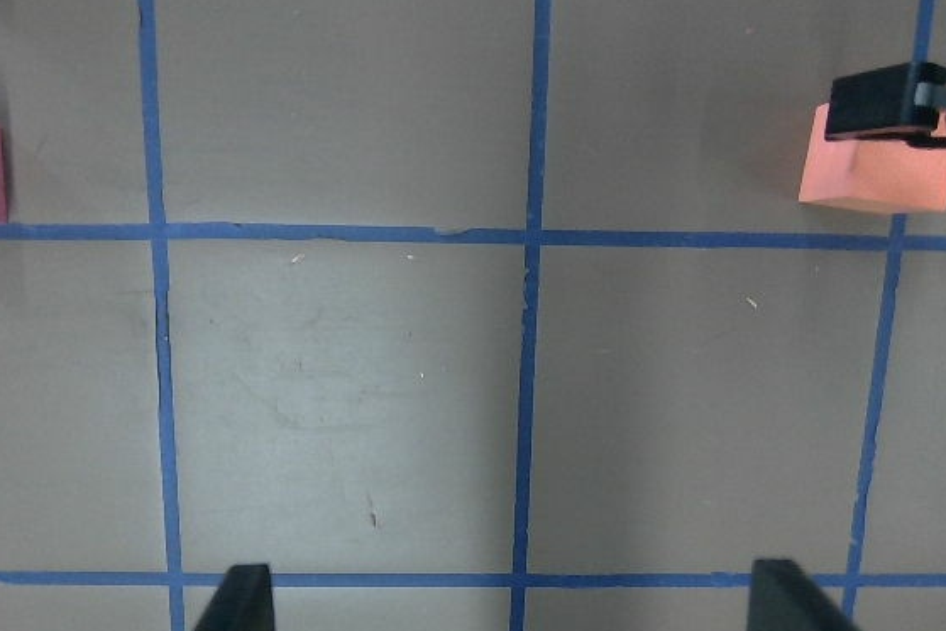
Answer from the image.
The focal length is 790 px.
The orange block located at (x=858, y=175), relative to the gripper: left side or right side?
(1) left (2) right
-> 2
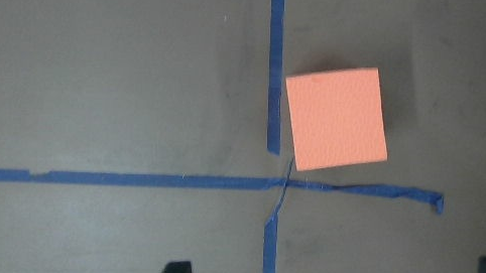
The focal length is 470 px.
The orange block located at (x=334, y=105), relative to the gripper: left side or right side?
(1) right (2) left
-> 1
